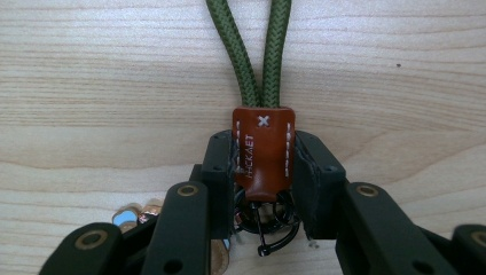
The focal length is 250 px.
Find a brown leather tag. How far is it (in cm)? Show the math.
Pixel: (264, 130)
Opposite edges: (263, 108), (263, 201)
Size in pixels = 201 - 108 = 93 px
True size ~ 3.2 cm
Distance from the camera = focal length * true size / size in pixels = 250 * 3.2 / 93 = 8.6 cm
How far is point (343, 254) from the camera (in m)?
0.071
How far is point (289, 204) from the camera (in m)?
0.088
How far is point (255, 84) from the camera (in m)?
0.082
